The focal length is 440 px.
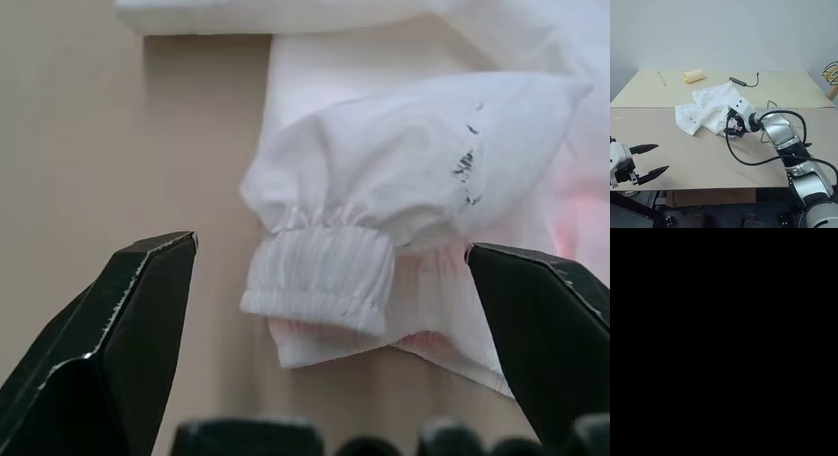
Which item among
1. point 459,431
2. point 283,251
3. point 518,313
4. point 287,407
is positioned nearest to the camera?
point 459,431

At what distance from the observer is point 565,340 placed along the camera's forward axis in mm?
69

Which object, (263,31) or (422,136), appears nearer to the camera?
(422,136)

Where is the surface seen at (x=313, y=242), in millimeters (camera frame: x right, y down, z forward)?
(2, 3, 107)

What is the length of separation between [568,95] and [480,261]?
6.5 cm

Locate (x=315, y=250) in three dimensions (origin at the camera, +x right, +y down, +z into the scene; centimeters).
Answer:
(0.3, 0.5, 10.7)

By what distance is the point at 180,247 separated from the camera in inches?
3.56

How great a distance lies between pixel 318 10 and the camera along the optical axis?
178 mm

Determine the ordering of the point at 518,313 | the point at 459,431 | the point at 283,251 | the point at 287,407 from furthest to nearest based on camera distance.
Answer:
the point at 287,407 > the point at 283,251 > the point at 518,313 > the point at 459,431

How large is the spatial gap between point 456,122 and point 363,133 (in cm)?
2.3

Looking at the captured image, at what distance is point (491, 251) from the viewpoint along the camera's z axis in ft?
0.30

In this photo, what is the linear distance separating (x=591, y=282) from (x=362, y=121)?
64 millimetres

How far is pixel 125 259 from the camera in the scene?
0.07 m

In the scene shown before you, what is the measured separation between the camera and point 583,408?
0.217ft

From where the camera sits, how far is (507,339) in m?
0.09

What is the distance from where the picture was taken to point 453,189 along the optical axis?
0.10m

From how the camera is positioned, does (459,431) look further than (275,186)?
No

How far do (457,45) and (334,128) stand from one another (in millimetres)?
111

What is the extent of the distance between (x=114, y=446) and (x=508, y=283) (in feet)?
0.24

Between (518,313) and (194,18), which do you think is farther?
(194,18)

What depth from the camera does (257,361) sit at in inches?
6.46

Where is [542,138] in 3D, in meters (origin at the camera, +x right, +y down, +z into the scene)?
(0.064, -0.024, 0.117)

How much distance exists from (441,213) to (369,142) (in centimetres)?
2.4
